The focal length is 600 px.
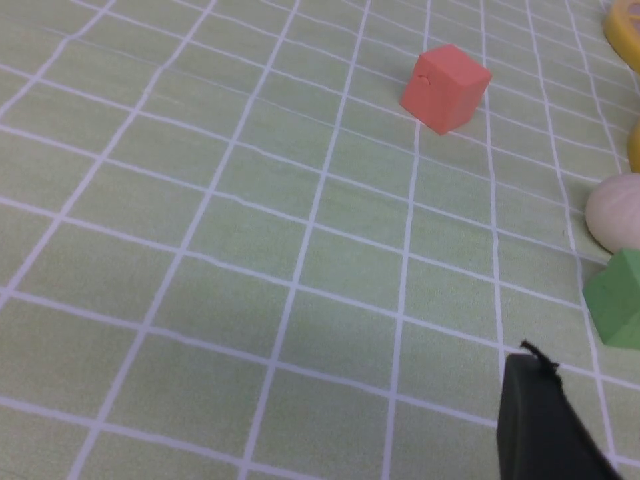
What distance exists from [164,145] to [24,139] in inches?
2.26

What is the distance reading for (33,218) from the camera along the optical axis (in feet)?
0.804

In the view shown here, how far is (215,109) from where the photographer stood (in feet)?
1.052

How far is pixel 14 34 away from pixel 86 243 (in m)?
0.142

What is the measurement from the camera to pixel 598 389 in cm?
25.9

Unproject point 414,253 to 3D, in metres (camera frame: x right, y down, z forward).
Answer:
(0.045, 0.007, 0.287)

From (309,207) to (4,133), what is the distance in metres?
0.135

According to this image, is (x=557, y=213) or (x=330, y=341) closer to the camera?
(x=330, y=341)

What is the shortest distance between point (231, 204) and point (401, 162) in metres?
0.105

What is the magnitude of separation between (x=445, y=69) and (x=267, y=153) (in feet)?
0.392

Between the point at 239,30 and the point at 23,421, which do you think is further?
the point at 239,30

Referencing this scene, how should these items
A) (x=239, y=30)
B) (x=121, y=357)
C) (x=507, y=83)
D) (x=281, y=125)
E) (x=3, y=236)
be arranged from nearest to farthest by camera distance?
(x=121, y=357)
(x=3, y=236)
(x=281, y=125)
(x=239, y=30)
(x=507, y=83)

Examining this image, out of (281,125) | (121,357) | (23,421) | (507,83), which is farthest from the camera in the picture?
(507,83)

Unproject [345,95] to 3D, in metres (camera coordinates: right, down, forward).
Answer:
(0.015, -0.087, 0.363)

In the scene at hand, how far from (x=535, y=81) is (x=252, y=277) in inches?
12.07

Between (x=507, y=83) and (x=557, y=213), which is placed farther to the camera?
(x=507, y=83)

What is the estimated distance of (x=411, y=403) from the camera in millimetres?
230

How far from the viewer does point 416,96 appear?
0.363 m

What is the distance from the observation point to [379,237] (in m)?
0.288

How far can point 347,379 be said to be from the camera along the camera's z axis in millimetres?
231

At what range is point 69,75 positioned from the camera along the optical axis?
0.308 metres

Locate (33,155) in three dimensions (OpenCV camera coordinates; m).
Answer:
(-0.121, -0.036, 0.267)

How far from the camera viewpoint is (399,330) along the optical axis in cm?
25.3
